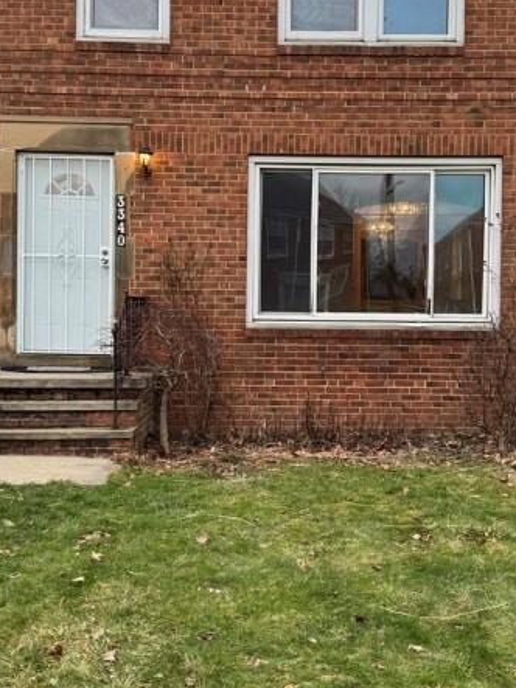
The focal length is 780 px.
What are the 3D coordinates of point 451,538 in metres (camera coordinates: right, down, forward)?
(1.25, 1.25, 5.02)

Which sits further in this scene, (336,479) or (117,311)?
(117,311)

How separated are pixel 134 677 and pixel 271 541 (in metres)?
1.65

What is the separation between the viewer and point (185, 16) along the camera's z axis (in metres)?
8.33

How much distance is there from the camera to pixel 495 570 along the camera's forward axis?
14.7 feet

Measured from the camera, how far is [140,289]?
27.7 feet

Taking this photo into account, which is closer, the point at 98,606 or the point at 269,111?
the point at 98,606

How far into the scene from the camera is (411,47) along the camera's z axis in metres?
8.24

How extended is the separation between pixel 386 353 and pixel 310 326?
0.87 meters

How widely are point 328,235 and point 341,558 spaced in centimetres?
453

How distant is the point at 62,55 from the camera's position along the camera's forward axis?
8.37 metres

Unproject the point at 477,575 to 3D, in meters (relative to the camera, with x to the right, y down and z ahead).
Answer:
(1.25, 1.31, 4.43)

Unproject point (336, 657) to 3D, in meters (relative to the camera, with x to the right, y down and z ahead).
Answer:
(0.35, 1.40, 3.52)

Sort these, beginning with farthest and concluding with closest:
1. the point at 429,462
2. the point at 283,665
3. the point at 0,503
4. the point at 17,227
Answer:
1. the point at 17,227
2. the point at 429,462
3. the point at 0,503
4. the point at 283,665

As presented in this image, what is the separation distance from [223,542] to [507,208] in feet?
17.1

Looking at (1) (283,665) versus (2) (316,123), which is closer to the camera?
(1) (283,665)

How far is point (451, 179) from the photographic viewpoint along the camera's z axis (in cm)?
837

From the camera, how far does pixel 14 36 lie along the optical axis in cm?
837

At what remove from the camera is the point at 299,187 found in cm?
843

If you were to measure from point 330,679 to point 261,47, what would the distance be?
22.3ft

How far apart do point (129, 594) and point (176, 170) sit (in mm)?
5296

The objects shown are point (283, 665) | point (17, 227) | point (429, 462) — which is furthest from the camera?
point (17, 227)

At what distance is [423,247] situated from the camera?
27.6 ft
